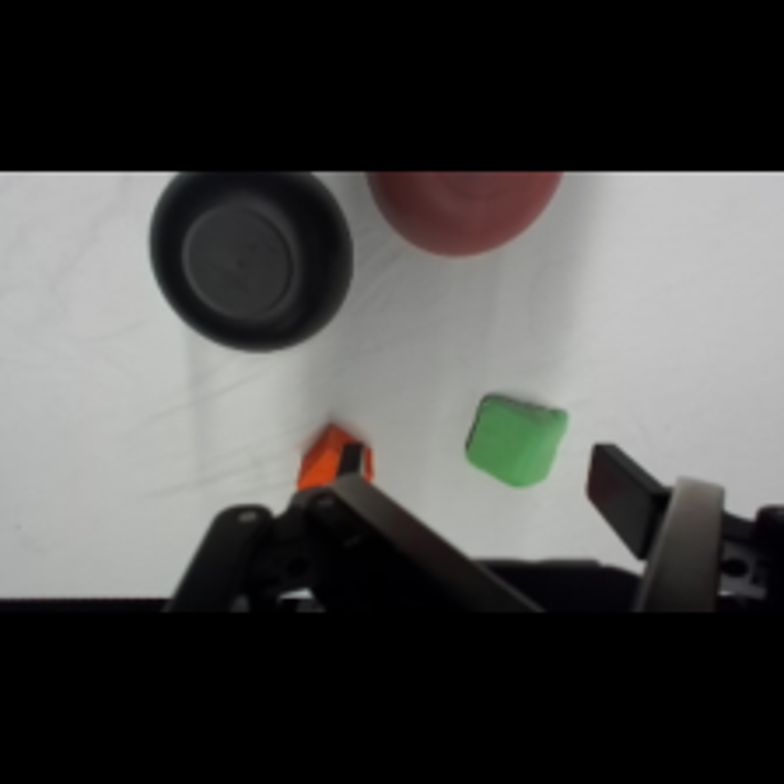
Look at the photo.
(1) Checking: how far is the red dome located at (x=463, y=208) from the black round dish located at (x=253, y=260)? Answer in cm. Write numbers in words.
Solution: Eighteen centimetres
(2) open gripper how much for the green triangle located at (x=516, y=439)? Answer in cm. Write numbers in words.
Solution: Nine centimetres
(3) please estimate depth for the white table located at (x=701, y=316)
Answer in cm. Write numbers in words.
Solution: Forty-four centimetres
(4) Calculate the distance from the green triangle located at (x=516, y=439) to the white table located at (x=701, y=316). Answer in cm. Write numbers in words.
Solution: Twenty-three centimetres
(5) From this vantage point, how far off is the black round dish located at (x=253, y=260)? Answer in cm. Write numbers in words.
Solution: Thirty-three centimetres
